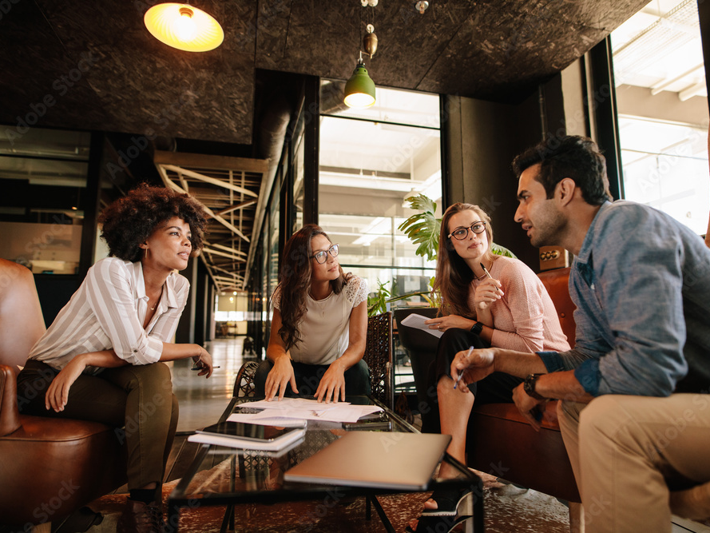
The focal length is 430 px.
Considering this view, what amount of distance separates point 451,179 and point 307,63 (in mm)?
1656

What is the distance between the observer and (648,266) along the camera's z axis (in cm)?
90

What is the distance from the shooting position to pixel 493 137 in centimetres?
415

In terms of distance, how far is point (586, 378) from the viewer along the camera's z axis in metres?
1.00

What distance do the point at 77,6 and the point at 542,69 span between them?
3.45 metres

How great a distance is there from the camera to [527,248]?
149 inches

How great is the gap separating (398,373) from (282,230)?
9.97 ft

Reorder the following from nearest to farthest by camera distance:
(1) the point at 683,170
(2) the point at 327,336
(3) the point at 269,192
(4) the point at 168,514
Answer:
(4) the point at 168,514 < (2) the point at 327,336 < (1) the point at 683,170 < (3) the point at 269,192

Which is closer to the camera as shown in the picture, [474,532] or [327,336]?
[474,532]

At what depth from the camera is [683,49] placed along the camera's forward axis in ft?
8.89

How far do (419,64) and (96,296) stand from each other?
304 cm

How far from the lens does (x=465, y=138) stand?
4.09m

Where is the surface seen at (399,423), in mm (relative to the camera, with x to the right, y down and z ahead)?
(132, 459, 1257)

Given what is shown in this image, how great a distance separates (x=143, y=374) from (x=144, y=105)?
345 cm

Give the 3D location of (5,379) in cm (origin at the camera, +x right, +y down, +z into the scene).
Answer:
(-107, 35, 134)

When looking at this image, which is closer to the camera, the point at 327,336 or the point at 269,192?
the point at 327,336

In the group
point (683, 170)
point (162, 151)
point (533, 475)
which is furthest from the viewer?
point (162, 151)

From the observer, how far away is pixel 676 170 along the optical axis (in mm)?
2740

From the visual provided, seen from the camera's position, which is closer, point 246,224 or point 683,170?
point 683,170

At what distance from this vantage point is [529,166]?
1.36 metres

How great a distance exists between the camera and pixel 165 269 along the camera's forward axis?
1989 millimetres

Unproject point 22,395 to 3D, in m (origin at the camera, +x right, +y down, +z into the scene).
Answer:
(-1.17, 0.45, 1.54)

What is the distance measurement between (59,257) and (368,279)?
11.6 ft
